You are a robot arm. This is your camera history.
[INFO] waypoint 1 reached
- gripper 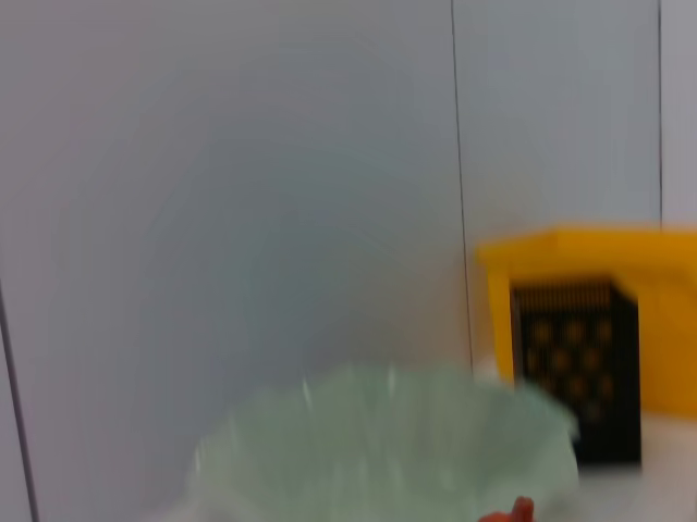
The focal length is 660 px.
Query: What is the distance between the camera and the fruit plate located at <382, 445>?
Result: About 17.8 inches.
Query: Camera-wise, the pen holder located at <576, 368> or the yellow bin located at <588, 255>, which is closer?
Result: The pen holder.
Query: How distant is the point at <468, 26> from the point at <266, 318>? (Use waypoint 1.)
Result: About 12.8 inches.
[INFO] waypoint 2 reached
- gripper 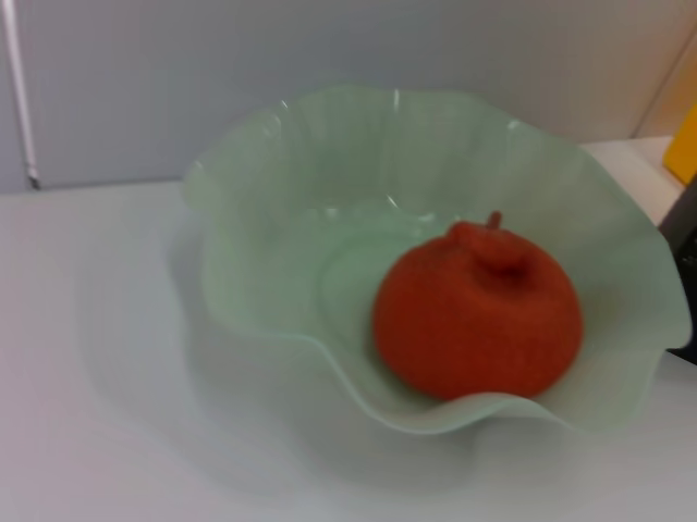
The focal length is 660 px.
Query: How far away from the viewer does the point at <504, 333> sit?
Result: About 10.2 inches.
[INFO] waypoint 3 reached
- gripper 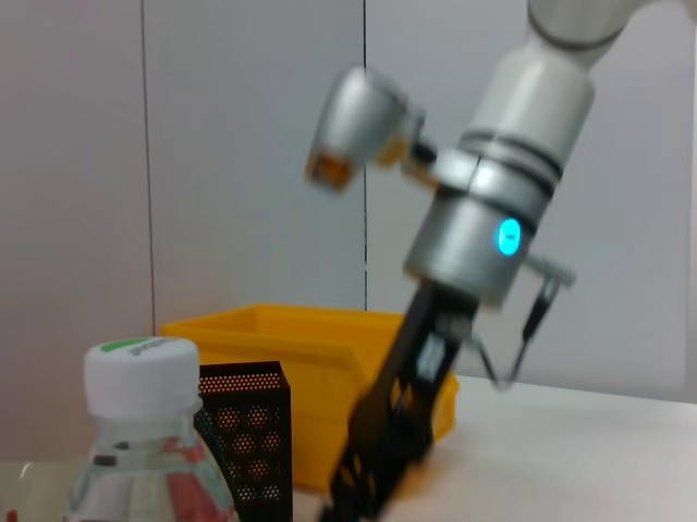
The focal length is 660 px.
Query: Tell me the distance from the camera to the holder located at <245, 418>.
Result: About 16.0 inches.
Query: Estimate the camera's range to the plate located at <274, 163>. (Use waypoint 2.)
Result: About 13.2 inches.
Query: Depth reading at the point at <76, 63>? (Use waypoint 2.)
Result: About 11.7 inches.
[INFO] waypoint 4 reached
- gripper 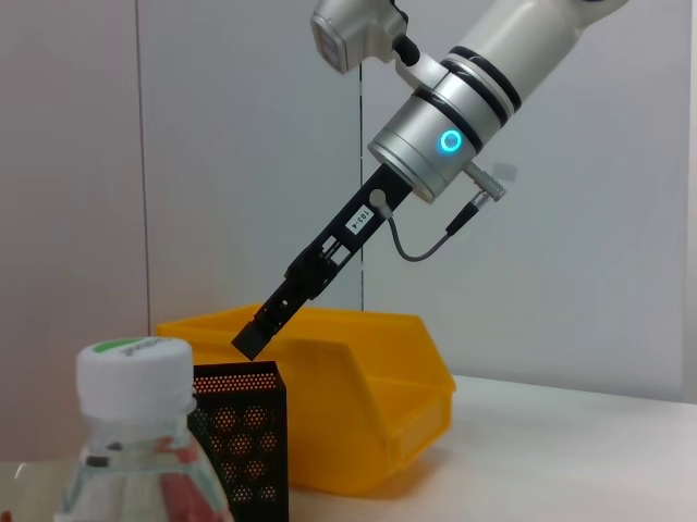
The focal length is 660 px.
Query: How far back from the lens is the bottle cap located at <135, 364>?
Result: About 7.1 inches.
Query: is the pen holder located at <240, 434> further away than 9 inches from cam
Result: Yes.
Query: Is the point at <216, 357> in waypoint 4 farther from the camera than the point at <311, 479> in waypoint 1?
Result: Yes.
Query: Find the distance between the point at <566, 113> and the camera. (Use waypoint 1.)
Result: About 28.2 inches.
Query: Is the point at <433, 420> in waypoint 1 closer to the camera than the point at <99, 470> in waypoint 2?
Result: No.
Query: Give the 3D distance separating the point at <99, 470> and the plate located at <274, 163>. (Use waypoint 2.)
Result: About 6.5 inches.
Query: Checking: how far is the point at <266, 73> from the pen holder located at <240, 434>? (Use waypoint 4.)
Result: About 17.4 inches.
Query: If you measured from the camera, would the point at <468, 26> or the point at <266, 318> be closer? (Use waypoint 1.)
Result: The point at <266, 318>.
